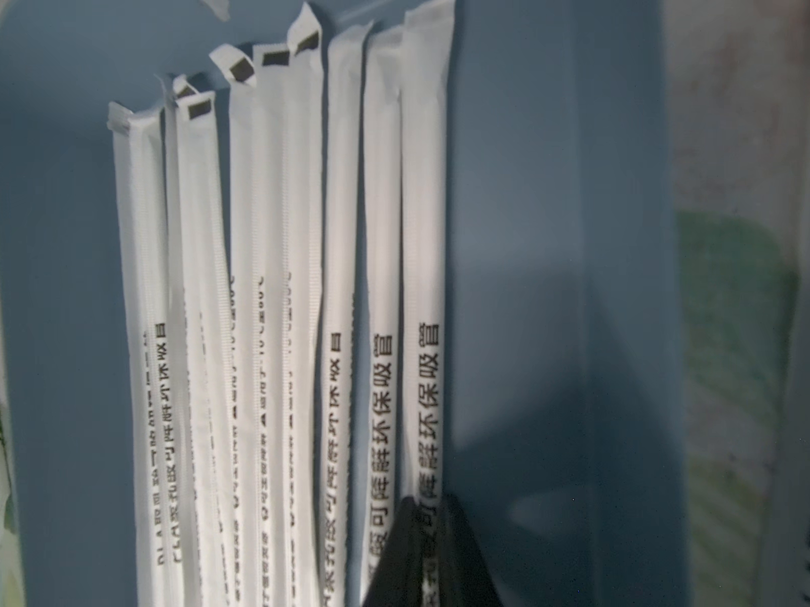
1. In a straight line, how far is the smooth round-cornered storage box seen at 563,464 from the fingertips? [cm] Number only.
4.0
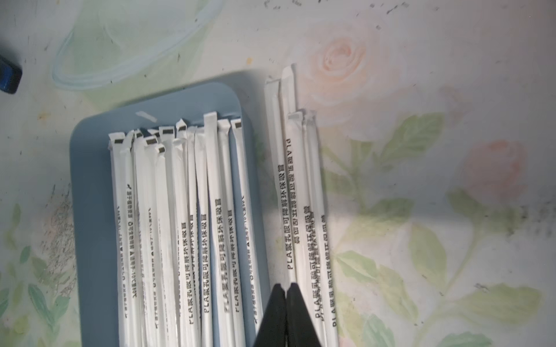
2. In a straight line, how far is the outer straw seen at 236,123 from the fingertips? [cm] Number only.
14.6
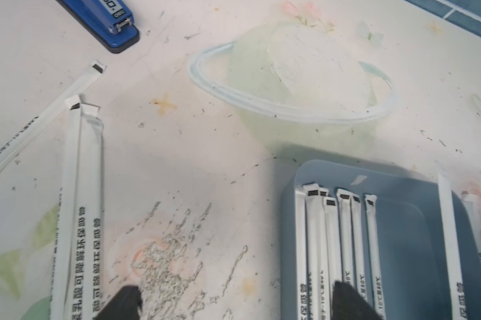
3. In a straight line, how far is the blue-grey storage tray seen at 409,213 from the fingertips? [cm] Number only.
28.2
